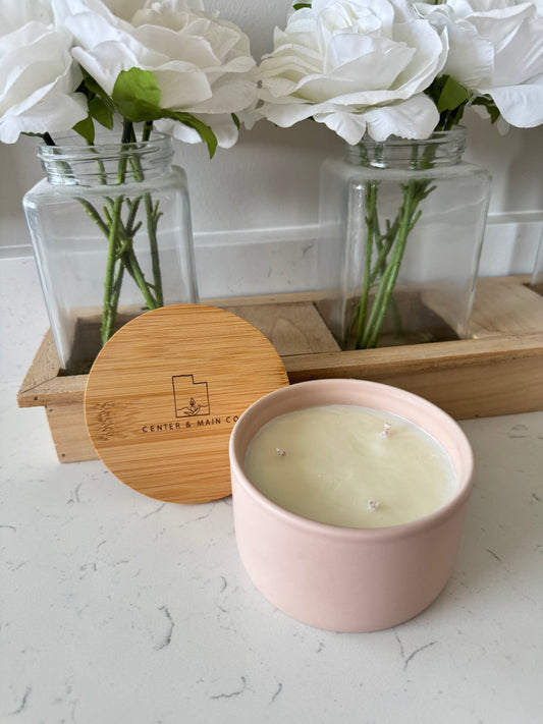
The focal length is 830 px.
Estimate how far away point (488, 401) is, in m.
0.514
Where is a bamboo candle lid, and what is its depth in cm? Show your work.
Position in the image: (176, 398)
Edge pixels: (125, 482), (229, 313)
Apparent span = √((229 − 125)² + (482 − 313)²) = 198 px
Real span ≈ 10.3 cm
Depth = focal length × real span ÷ apparent span = 830 × 10.3 ÷ 198 = 43.2 cm
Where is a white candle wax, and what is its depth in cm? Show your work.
Position in the image: (349, 466)
Edge pixels: (246, 454), (453, 479)
Apparent span = √((453 − 246)² + (479 − 454)²) = 209 px
Real span ≈ 9.8 cm
Depth = focal length × real span ÷ apparent span = 830 × 9.8 ÷ 209 = 38.9 cm
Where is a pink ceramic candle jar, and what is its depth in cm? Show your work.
Position in the image: (338, 553)
Edge pixels: (328, 380), (363, 630)
Apparent span = √((363 − 328)² + (630 − 380)²) = 252 px
Real span ≈ 11.0 cm
Depth = focal length × real span ÷ apparent span = 830 × 11.0 ÷ 252 = 36.2 cm
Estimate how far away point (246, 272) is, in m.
0.564
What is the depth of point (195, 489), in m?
0.442
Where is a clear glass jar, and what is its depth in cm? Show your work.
Position in the image: (109, 239)
Edge pixels: (85, 372), (125, 144)
Apparent span = √((125 − 85)² + (372 − 144)²) = 231 px
Real span ≈ 12.6 cm
Depth = focal length × real span ÷ apparent span = 830 × 12.6 ÷ 231 = 45.3 cm
